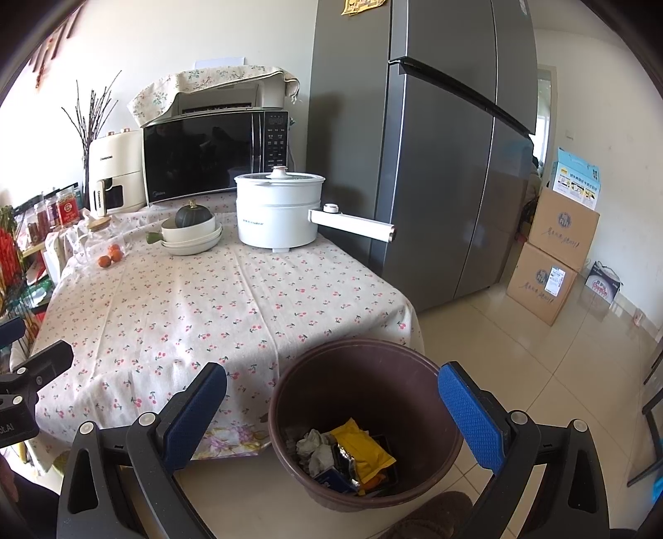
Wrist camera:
the spot at pixel (134, 339) or the trash at (346, 456) nearer camera: spot at pixel (134, 339)
farther one between the spot at pixel (343, 160) and the spot at pixel (359, 396): spot at pixel (343, 160)
more distant: the spot at pixel (465, 269) or the spot at pixel (277, 472): spot at pixel (465, 269)
the spot at pixel (465, 269) / the trash at (346, 456) distance (inches): 31.8
the spot at pixel (320, 435) depth (from camera) (inches): 17.8
direct distance the spot at pixel (386, 469)–the spot at pixel (359, 396) (inches): 6.6
estimated depth of the spot at pixel (386, 469) (inches): 15.9
